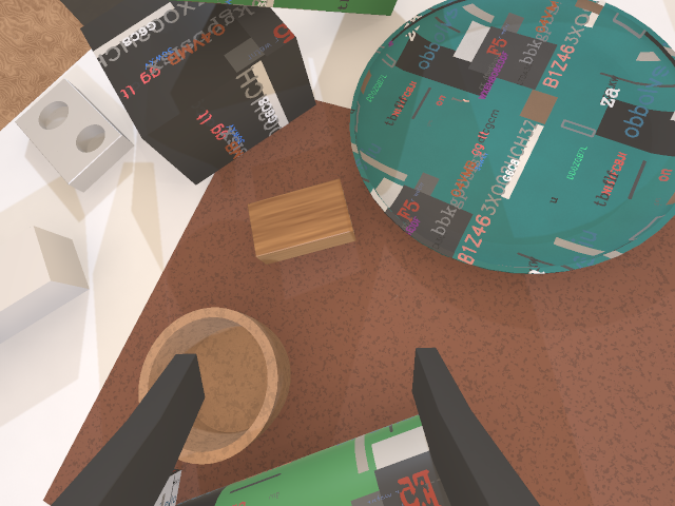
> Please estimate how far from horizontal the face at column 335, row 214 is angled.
approx. 0 degrees
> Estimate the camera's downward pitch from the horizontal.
approx. 72 degrees
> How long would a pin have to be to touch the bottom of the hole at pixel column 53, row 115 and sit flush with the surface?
approx. 6 millimetres
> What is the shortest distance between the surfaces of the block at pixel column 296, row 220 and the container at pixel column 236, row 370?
approx. 32 millimetres
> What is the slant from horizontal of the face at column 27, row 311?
approx. 90 degrees
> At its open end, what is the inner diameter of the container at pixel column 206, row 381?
approx. 60 millimetres
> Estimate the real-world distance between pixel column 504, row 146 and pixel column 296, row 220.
approx. 131 millimetres
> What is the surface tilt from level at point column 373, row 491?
approx. 26 degrees
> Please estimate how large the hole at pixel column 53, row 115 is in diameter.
approx. 24 millimetres
